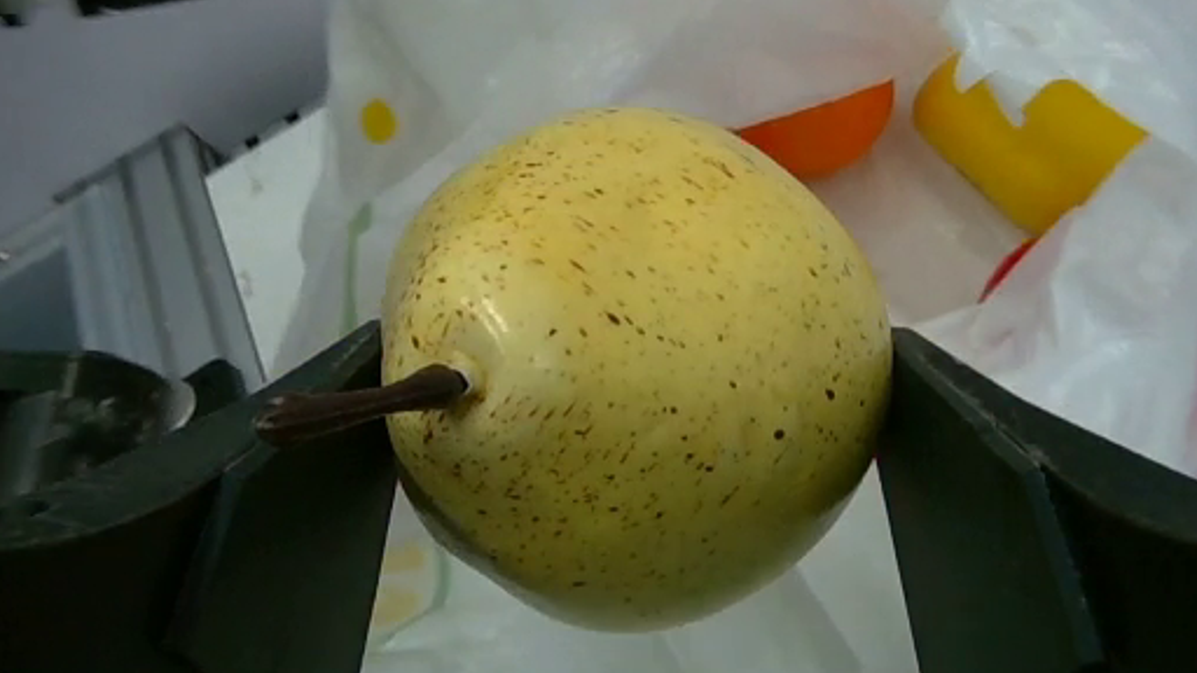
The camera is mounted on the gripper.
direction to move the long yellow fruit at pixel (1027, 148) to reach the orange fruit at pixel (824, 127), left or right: left
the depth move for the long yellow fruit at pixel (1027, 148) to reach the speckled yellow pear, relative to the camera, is closer
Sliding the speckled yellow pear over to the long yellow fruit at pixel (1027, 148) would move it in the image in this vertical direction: up.
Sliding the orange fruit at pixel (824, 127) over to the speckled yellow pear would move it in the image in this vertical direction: down.
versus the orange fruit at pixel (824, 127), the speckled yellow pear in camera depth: closer
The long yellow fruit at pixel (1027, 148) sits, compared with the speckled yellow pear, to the right in the photo.
